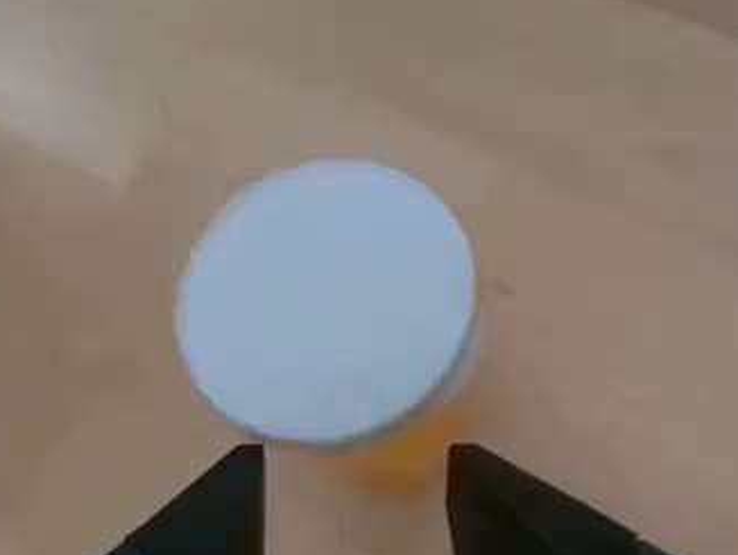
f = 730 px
Question: Do you know how wide the orange medicine bottle is?
1. 1.7 in
2. 1.0 in
Answer: 1

Question: Tell me the distance from the viewpoint to the orange medicine bottle.
1. 9.0 in
2. 4.1 in
3. 0.9 in
4. 1.9 in
Answer: 2

